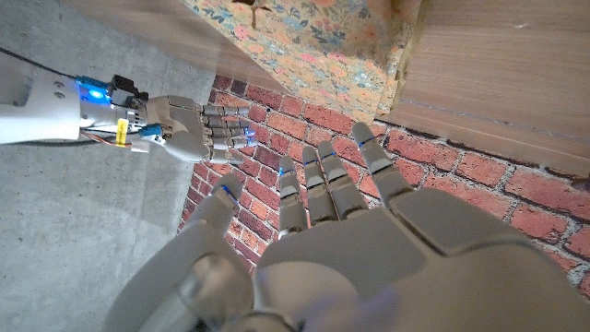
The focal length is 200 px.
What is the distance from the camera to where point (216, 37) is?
38.9 cm

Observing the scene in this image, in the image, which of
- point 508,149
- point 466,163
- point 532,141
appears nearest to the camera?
point 532,141

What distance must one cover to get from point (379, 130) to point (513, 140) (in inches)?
11.88

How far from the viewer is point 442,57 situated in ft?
0.644

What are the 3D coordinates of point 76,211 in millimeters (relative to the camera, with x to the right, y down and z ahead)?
(-811, 140, 776)

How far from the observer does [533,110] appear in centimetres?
23.2

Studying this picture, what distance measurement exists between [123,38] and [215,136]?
2.286 ft

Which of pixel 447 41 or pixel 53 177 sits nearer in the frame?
pixel 447 41

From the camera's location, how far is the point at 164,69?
0.880m

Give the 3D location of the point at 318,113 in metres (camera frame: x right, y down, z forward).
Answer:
(0.099, -0.187, 0.724)

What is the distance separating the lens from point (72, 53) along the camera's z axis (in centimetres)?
65.6

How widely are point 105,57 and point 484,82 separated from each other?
1.033 m

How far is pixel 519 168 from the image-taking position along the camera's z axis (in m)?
0.483

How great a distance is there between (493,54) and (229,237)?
0.996 m

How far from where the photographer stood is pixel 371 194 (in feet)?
2.117

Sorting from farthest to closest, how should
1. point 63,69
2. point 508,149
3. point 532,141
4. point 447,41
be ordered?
point 63,69
point 508,149
point 532,141
point 447,41

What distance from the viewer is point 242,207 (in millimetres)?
916

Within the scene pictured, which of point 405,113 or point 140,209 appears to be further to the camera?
point 140,209

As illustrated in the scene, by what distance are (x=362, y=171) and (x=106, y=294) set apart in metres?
1.286

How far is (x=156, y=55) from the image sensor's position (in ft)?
2.760

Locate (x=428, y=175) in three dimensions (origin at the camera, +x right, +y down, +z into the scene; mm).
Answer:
(385, 11, 572)

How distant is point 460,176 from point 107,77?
1.175m

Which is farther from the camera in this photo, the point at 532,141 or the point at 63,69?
the point at 63,69
